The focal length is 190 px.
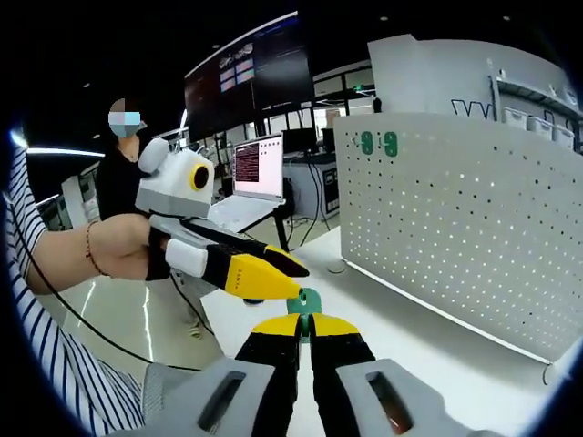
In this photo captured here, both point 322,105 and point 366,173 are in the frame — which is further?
point 322,105

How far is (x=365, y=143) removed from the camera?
33.2 cm

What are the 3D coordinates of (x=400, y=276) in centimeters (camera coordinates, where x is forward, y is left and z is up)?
(37.4, -21.3, -11.6)

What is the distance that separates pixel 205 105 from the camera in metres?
0.597

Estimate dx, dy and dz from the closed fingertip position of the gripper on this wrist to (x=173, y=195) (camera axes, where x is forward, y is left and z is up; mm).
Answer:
(10, 123, 80)

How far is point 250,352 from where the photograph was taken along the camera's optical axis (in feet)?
0.199

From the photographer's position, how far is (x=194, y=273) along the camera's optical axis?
0.118m

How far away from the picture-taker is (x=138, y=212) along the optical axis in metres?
0.135

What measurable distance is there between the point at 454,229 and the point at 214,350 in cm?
146.8

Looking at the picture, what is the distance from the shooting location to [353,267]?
49.7 centimetres

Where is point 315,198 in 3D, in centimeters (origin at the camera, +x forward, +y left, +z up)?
(242.2, -15.7, 31.2)

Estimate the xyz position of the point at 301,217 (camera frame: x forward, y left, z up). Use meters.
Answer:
(2.716, 0.030, 0.090)

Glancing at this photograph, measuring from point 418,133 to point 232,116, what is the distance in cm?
59.2

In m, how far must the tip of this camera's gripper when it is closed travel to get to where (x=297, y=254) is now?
0.461

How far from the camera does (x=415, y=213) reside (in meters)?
0.300

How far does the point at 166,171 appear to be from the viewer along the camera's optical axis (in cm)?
13.7

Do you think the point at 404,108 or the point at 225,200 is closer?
the point at 225,200

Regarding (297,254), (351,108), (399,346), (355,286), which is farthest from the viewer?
(351,108)

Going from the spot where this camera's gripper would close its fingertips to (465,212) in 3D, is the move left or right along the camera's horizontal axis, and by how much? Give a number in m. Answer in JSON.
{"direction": "right", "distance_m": 0.240}

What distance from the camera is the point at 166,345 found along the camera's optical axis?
3.308ft

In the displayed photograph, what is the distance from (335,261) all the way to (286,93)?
50.3 centimetres

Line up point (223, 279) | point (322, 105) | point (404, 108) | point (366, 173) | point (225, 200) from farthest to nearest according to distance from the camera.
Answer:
1. point (322, 105)
2. point (404, 108)
3. point (225, 200)
4. point (366, 173)
5. point (223, 279)

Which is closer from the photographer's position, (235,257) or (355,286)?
(235,257)

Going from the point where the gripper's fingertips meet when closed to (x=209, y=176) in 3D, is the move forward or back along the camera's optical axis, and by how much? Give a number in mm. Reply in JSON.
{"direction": "forward", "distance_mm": 48}

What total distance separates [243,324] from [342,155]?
0.428m

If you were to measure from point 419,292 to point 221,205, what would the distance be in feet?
2.556

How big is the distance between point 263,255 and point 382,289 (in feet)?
1.140
